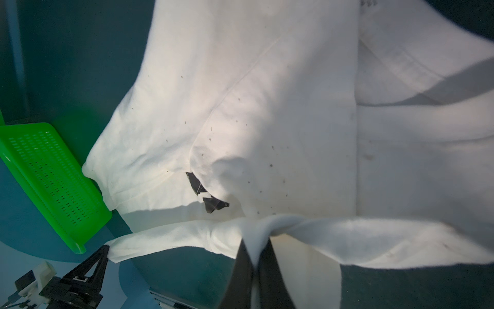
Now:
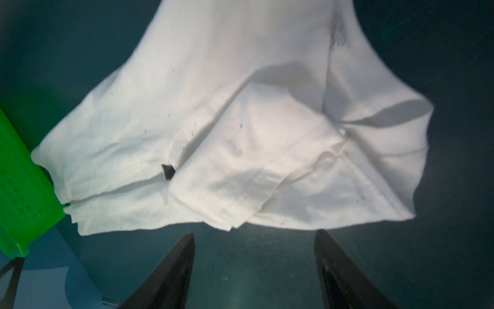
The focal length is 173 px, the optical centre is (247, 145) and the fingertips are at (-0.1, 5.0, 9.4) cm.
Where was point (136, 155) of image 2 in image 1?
[161, 165]
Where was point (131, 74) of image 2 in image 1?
[145, 87]
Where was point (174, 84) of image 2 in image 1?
[184, 90]
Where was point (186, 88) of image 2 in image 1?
[197, 91]
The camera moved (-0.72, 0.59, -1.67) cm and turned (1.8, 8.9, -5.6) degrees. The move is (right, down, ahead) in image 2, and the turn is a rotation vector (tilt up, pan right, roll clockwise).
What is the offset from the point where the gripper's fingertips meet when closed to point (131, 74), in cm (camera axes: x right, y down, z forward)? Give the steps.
In image 1: (145, 87)
Lens distortion: small, but non-square pixels can throw off triangulation
Depth by eye ≈ 19.6 cm
Right of the camera ≈ -13.1 cm
Down from the camera ≈ -7.6 cm
Offset = (right, down, depth) - fingertips = (-13.1, -7.6, 19.6) - (-0.1, 5.0, 9.4) = (-13.0, -12.6, 10.2) cm
Between the fingers? no
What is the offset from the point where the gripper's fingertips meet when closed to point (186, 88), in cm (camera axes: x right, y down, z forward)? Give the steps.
In image 1: (197, 91)
Lens distortion: small, but non-square pixels can throw off triangulation
Depth by eye ≈ 17.6 cm
Right of the camera ≈ -6.2 cm
Down from the camera ≈ -5.5 cm
Offset = (right, down, depth) - fingertips = (-6.2, -5.5, 17.6) - (-0.1, 5.0, 9.4) = (-6.1, -10.5, 8.2) cm
Between the fingers? no
